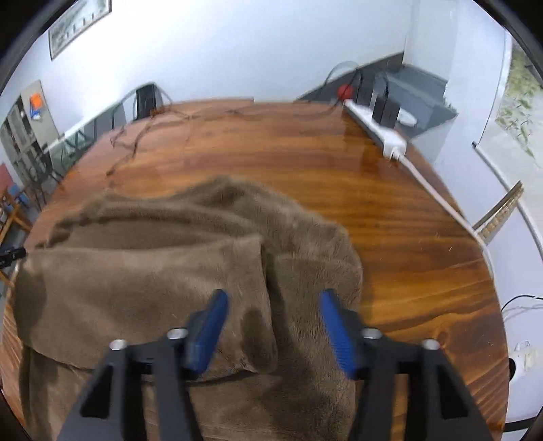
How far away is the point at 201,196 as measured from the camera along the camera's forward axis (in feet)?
0.78

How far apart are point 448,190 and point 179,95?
7.328ft

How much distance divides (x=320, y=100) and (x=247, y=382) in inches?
83.90

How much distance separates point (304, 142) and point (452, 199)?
307 mm

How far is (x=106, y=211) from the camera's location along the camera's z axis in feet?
0.72

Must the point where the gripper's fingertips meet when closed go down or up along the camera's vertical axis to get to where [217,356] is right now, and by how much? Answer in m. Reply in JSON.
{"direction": "down", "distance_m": 0.047}

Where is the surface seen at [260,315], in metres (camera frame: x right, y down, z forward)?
(-0.010, 0.054, 0.143)

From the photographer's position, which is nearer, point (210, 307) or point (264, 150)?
point (210, 307)

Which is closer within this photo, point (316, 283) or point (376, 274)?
point (316, 283)

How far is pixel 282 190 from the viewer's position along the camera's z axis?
0.910 ft

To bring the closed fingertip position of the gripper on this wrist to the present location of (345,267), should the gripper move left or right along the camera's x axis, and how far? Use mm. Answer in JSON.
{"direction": "right", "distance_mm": 57}

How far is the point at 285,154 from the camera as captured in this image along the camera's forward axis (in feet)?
1.08

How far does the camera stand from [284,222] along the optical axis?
19.8 cm

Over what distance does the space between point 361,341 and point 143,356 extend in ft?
0.28

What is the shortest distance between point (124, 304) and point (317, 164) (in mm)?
319

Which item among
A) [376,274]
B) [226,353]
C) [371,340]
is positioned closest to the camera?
[371,340]

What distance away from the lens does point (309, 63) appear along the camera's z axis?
134.8cm

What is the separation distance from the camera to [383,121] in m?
0.34

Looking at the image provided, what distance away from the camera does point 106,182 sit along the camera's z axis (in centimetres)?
31.8

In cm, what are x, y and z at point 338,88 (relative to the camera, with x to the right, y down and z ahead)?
(60.0, -142.3, 152.0)

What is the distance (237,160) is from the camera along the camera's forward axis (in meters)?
0.32

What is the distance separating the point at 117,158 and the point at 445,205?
2.263 feet

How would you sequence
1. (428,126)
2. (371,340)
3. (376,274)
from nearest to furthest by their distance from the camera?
(371,340)
(376,274)
(428,126)

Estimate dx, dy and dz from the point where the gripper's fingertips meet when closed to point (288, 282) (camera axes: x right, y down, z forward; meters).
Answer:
(0.010, -0.002, 0.035)

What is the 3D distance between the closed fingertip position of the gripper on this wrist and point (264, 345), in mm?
38

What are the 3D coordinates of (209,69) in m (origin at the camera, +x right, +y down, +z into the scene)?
(-0.594, -1.553, 1.370)
